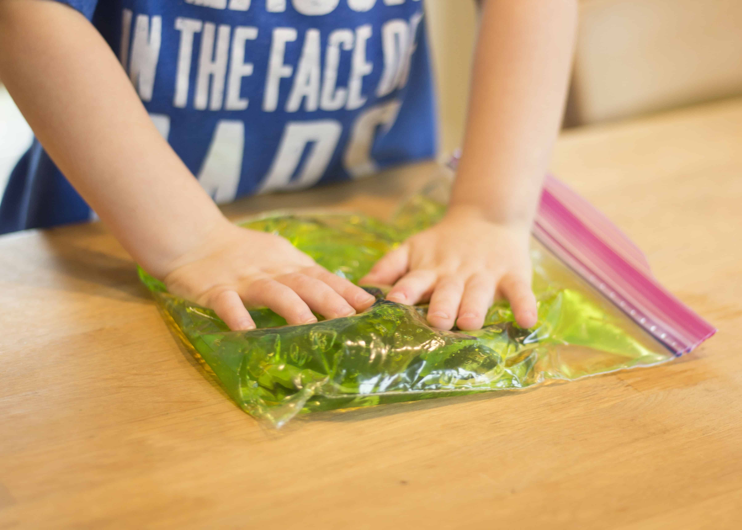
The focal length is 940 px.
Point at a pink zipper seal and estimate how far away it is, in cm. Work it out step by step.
Location: (613, 266)
Edges: (455, 154), (698, 344)
Size in pixels = sqrt((698 - 455)**2 + (344 - 154)**2) = 308 px
Real size ~ 16.8 cm
Depth = focal length * real size / size in pixels = 940 * 16.8 / 308 = 51.3 cm
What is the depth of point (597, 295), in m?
0.493
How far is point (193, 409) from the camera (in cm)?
40.2
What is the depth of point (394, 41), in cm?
58.6
